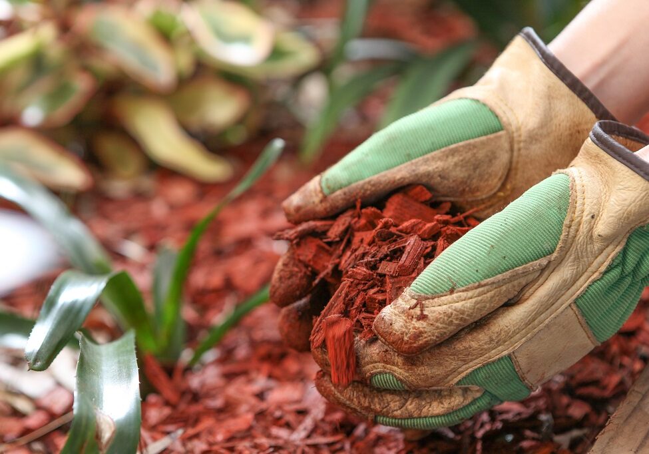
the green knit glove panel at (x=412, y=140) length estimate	11 cm
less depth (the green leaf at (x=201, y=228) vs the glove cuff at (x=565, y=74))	the glove cuff
